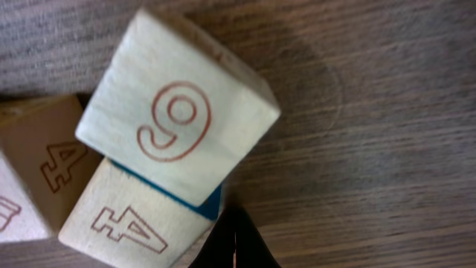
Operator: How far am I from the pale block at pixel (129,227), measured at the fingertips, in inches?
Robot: around 1.8 in
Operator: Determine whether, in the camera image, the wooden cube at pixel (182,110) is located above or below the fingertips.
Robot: above
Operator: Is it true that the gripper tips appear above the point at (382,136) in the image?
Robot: no
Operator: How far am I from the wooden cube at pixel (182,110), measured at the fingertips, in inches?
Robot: around 2.5 in
